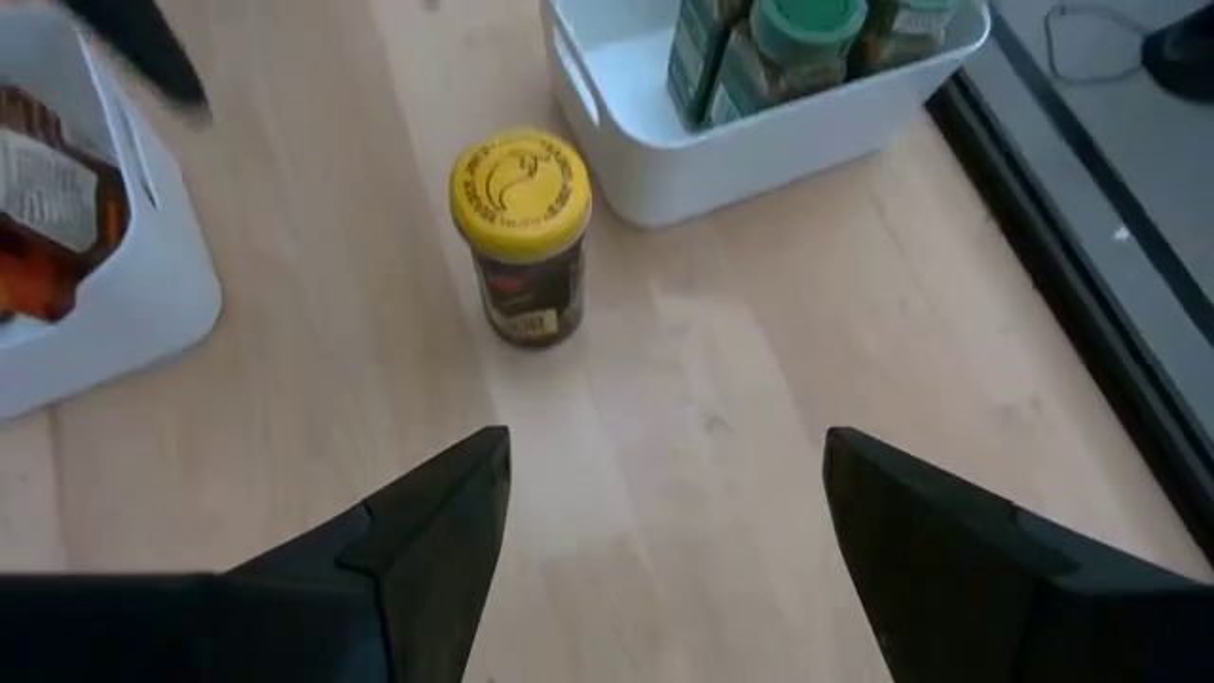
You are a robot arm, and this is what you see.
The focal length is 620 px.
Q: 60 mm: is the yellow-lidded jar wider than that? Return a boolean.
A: False
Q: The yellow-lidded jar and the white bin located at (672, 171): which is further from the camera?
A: white bin
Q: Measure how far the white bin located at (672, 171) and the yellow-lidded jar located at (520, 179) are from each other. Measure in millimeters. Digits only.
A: 89
